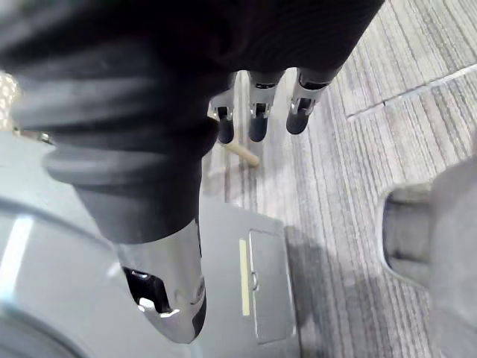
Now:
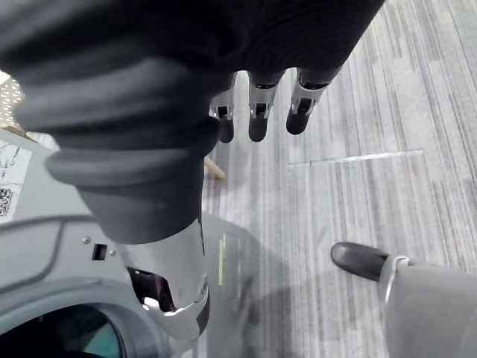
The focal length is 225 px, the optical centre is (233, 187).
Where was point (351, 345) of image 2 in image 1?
out of view
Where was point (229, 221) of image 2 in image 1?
[271, 218]
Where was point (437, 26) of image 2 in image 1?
out of view
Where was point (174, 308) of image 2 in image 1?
on the gripper
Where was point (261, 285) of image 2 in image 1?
[331, 316]
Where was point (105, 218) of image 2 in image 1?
on the gripper
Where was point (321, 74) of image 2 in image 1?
on the gripper
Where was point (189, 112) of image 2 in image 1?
on the gripper
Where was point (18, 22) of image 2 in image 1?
on the gripper
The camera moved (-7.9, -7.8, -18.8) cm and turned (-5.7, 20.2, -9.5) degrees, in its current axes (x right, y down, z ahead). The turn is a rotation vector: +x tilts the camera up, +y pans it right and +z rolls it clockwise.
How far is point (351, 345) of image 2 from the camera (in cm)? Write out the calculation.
Same point in image 1: out of view, so can't triangulate
Estimated depth ≈ 45.8 cm
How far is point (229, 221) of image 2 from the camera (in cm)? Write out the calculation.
Same point in image 1: (271, 218)
Lens distortion: small
With the camera's turn undone = (271, 218) rotated by (5.7, -20.2, 9.5) degrees = (187, 195)
Parallax in x = 187 - 229 = -42 px
Pixels from centre = 187 - 233 = -46 px
Depth = (focal length × move right - pixels from centre × move ahead) / parallax = (225 × (-7.9) - (-46) × (-18.8)) / (-42) = (-1777.5 - 864.8) / (-42) = -2642.3 / (-42) = 62.9 cm
